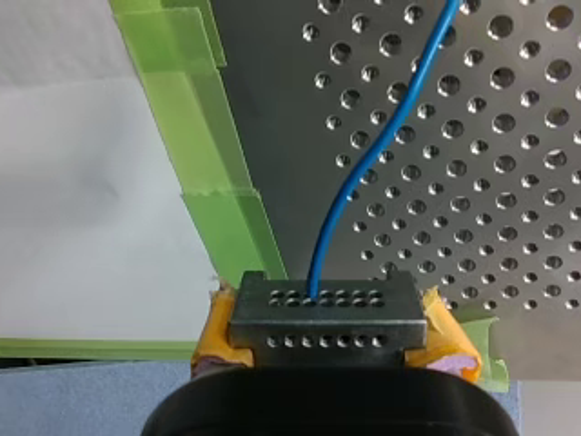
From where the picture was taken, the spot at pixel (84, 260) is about 357 millimeters away.
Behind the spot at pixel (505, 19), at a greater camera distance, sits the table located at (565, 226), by 50 millimeters.
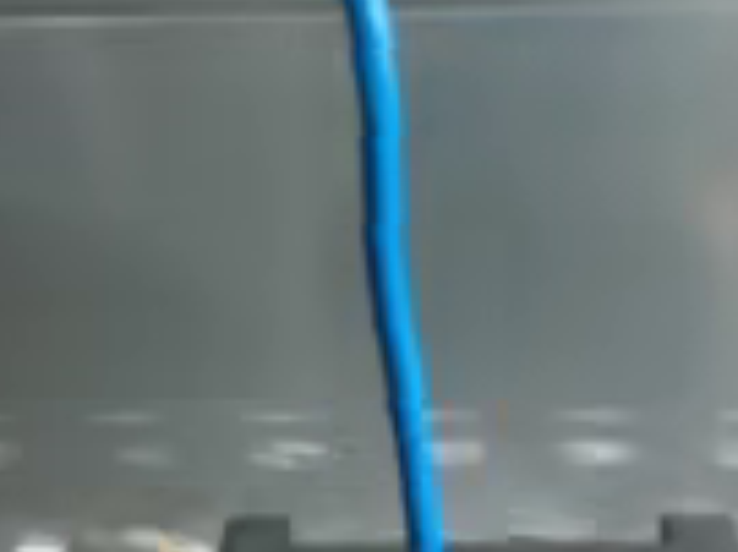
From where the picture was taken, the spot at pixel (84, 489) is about 211 millimeters away.
